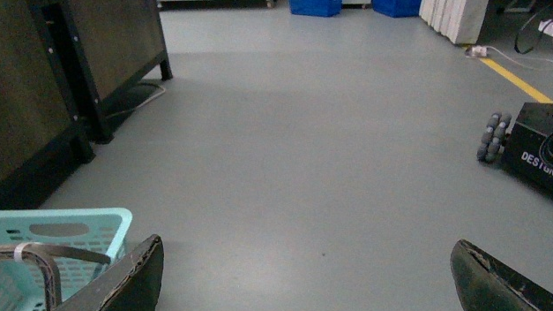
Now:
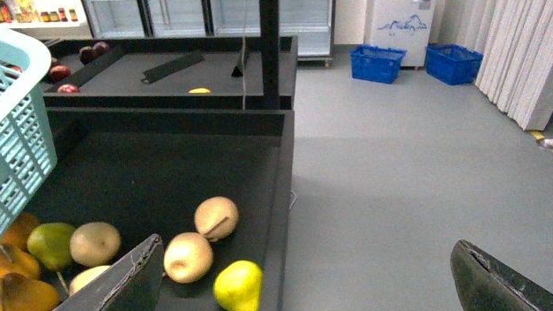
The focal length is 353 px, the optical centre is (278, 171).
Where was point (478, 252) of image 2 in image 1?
on the gripper
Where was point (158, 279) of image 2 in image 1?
on the gripper
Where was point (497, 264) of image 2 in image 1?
on the gripper
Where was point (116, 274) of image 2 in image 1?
on the gripper
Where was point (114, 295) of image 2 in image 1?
on the gripper
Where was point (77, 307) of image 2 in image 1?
on the gripper
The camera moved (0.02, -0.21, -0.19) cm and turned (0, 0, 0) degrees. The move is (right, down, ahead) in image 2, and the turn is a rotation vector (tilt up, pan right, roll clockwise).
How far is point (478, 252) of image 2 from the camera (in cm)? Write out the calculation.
In image 1: it moves with the camera, so can't triangulate
Depth by eye ≈ 9.0 cm
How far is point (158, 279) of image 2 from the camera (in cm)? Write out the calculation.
In image 1: it moves with the camera, so can't triangulate
Depth by eye ≈ 9.5 cm
